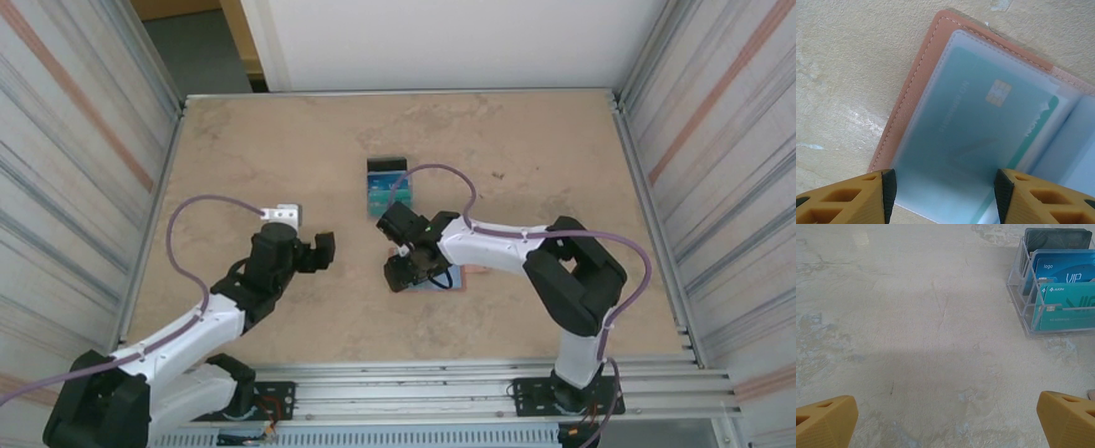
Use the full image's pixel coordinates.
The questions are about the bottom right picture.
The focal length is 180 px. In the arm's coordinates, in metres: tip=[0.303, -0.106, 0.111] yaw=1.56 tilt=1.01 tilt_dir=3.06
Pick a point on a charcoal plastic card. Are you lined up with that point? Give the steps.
Charcoal plastic card: at (1058, 238)
Where the gripper would land if lowered vertically: (934, 422)
Error right in the picture ~ 0.145 m
Error up in the picture ~ 0.205 m
Picture right, in the arm's axes = (cos(yaw), sin(yaw)) = (cos(1.56), sin(1.56)) = (0.011, 1.000)
Picture up, in the arm's axes = (-sin(yaw), cos(yaw)) = (-1.000, 0.011)
Move = error right * picture right + error up * picture up = 0.145 * (0.011, 1.000) + 0.205 * (-1.000, 0.011) = (-0.203, 0.147) m
New position = tip + move = (0.303, -0.106) + (-0.203, 0.147) = (0.100, 0.041) m
Distance to move = sqrt((-0.203)**2 + 0.147**2) = 0.251 m
Lined up (within 0.02 m)? 0.251 >= 0.02, so no
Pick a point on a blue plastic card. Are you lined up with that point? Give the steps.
Blue plastic card: at (1062, 268)
Where the gripper would land if lowered vertically: (934, 422)
Error right in the picture ~ 0.149 m
Error up in the picture ~ 0.169 m
Picture right, in the arm's axes = (cos(yaw), sin(yaw)) = (cos(1.56), sin(1.56)) = (0.011, 1.000)
Picture up, in the arm's axes = (-sin(yaw), cos(yaw)) = (-1.000, 0.011)
Move = error right * picture right + error up * picture up = 0.149 * (0.011, 1.000) + 0.169 * (-1.000, 0.011) = (-0.167, 0.151) m
New position = tip + move = (0.303, -0.106) + (-0.167, 0.151) = (0.136, 0.045) m
Distance to move = sqrt((-0.167)**2 + 0.151**2) = 0.225 m
Lined up (within 0.02 m)? 0.225 >= 0.02, so no
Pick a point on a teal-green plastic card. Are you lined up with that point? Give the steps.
Teal-green plastic card: at (1072, 307)
Where the gripper would land if lowered vertically: (934, 422)
Error right in the picture ~ 0.164 m
Error up in the picture ~ 0.127 m
Picture right, in the arm's axes = (cos(yaw), sin(yaw)) = (cos(1.56), sin(1.56)) = (0.011, 1.000)
Picture up, in the arm's axes = (-sin(yaw), cos(yaw)) = (-1.000, 0.011)
Move = error right * picture right + error up * picture up = 0.164 * (0.011, 1.000) + 0.127 * (-1.000, 0.011) = (-0.125, 0.165) m
New position = tip + move = (0.303, -0.106) + (-0.125, 0.165) = (0.178, 0.059) m
Distance to move = sqrt((-0.125)**2 + 0.165**2) = 0.207 m
Lined up (within 0.02 m)? 0.207 >= 0.02, so no
